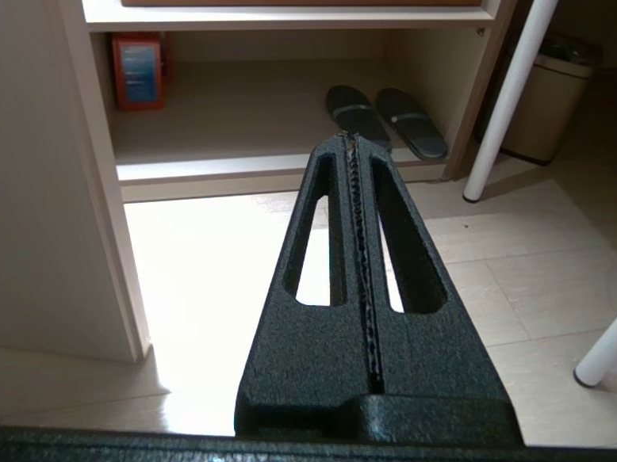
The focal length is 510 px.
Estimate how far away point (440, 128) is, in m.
1.27
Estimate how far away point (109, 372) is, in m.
0.86
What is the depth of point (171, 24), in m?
0.89
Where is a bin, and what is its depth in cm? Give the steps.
Position in the image: (566, 61)
Edges: (523, 159), (576, 40)
Size in the image = sqrt((576 - 523)^2 + (159 - 40)^2) = 130 px
Actual size: about 32.2 cm
Distance from the camera = focal length * actual size / size in the image = 510 * 32.2 / 130 = 126.3 cm
